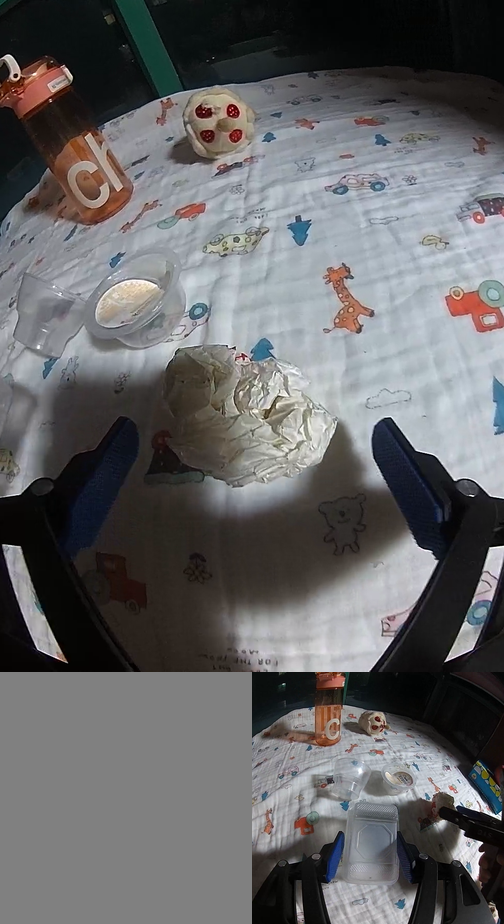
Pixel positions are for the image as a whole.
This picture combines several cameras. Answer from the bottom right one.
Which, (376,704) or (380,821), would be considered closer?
(380,821)

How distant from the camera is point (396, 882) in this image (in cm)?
13.7

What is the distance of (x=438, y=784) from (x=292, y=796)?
0.33 meters

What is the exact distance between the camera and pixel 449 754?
0.46 metres

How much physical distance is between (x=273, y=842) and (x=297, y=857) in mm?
51

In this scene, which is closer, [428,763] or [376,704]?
[428,763]

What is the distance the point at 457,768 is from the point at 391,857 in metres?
0.46

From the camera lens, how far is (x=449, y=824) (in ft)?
0.72

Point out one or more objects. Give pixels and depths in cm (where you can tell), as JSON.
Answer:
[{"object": "clear cup", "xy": [349, 779]}, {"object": "blue patterned carton", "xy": [485, 784]}, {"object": "paper", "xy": [443, 800], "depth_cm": 18.4}, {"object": "cream plush toy", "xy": [373, 722], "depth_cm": 31.3}, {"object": "orange water bottle", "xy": [328, 720]}, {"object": "small lidded dessert cup", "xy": [398, 779], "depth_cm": 23.0}]

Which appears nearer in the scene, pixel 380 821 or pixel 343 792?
pixel 380 821

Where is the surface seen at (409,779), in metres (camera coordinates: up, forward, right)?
(0.035, 0.222, 0.061)

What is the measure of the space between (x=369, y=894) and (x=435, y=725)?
966 millimetres

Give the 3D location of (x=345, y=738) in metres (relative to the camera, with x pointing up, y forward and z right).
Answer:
(0.177, 0.315, -0.092)

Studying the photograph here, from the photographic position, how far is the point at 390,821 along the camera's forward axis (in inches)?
5.24

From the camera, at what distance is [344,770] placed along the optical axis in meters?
0.17

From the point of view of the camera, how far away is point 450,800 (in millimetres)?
178

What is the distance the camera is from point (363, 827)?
4.82 inches

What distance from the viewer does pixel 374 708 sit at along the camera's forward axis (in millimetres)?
483
